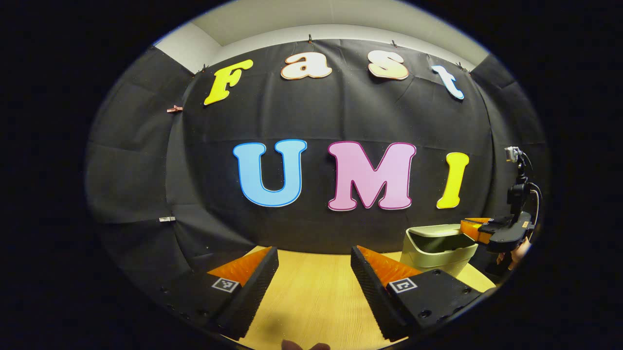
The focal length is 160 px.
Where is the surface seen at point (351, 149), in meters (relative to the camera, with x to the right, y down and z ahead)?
(0.148, -0.131, 0.563)

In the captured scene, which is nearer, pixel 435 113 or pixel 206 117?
pixel 435 113

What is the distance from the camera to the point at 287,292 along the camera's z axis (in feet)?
1.416

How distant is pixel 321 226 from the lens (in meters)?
0.662

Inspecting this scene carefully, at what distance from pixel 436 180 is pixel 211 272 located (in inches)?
30.34

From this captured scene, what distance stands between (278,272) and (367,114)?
849 mm

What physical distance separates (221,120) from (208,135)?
11.7 cm

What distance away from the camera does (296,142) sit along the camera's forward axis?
0.586m

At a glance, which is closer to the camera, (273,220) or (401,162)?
(401,162)

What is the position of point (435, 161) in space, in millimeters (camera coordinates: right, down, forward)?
(540, -94, 517)

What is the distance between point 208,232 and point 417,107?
50.57 inches

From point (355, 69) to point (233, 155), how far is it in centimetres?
72.8

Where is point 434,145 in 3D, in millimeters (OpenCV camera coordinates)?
(535, -172, 511)

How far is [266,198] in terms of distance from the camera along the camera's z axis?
0.648 m

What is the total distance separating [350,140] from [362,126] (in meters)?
0.085

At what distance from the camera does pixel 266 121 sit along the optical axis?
1.972ft

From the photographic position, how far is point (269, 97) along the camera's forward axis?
0.595 m

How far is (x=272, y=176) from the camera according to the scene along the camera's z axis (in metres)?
0.623

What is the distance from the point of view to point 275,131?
59.8cm

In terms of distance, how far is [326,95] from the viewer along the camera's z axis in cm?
56.2
